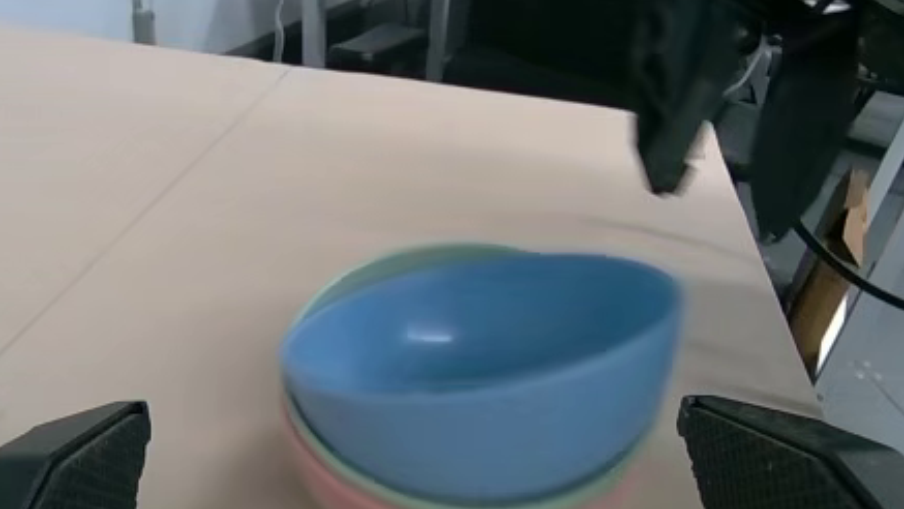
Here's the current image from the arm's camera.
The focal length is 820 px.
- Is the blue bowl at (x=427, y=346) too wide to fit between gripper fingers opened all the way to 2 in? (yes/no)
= Yes
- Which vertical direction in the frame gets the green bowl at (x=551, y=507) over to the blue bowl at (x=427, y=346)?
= up
